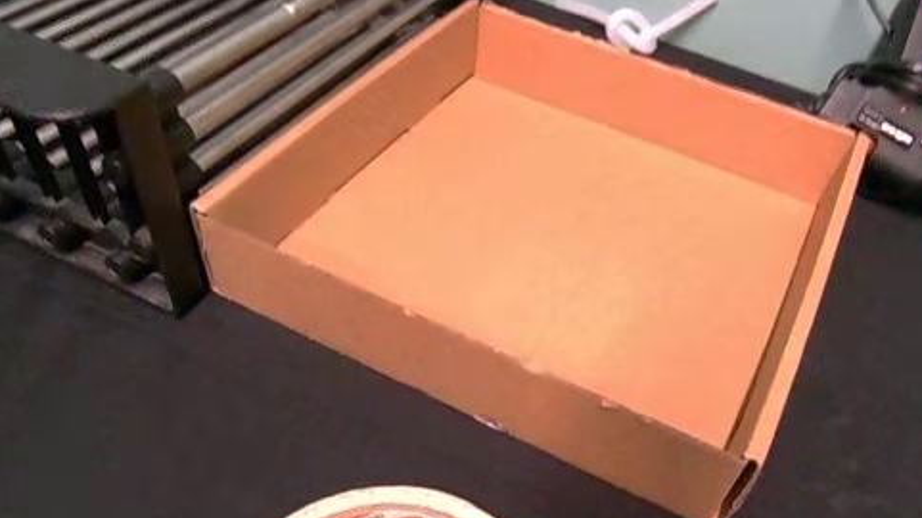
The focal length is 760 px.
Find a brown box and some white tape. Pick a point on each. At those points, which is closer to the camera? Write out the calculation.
Brown box: at (568, 236), depth ≈ 31.9 cm
White tape: at (414, 511), depth ≈ 22.1 cm
Compare the depths: 22.1 < 31.9
Closer: white tape
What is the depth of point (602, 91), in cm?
36.9
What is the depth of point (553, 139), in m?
0.366
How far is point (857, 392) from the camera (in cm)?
28.0
